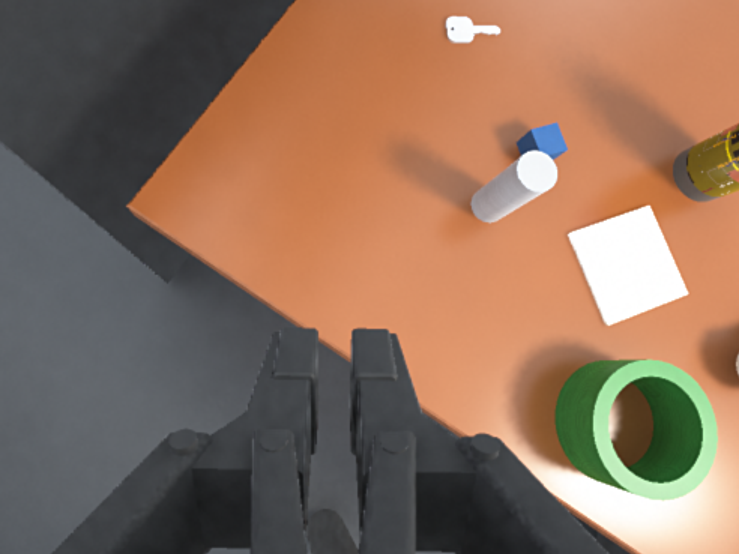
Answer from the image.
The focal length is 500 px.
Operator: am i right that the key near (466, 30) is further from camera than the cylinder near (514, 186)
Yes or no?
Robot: Yes
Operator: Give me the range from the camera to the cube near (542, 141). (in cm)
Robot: About 43.3 cm
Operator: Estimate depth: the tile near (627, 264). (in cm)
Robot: About 45.5 cm
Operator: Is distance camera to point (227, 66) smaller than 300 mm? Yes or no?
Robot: No
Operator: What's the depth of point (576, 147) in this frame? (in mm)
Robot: About 469 mm
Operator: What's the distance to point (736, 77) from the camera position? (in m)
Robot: About 0.521 m
